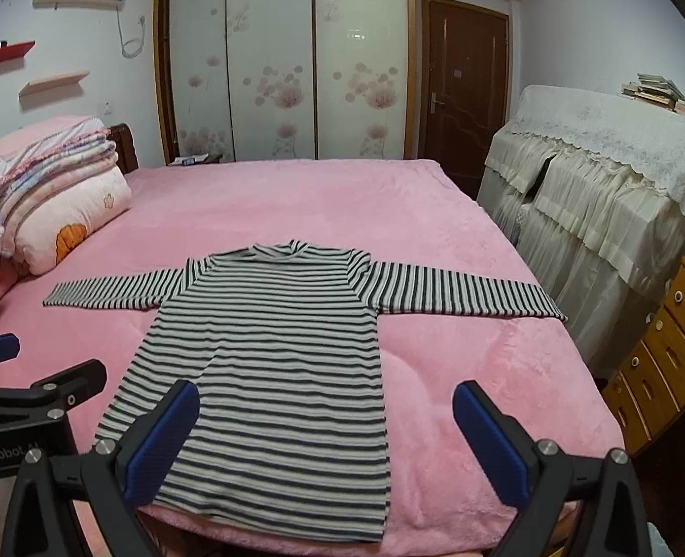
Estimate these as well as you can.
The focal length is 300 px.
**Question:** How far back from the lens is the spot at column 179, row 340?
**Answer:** about 18.6in

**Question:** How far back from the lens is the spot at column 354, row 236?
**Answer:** about 31.6in

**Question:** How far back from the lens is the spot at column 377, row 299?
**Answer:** about 22.4in

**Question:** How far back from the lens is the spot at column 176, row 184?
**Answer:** about 54.9in

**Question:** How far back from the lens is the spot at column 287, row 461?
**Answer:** about 12.4in

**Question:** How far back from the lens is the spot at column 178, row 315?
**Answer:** about 20.6in

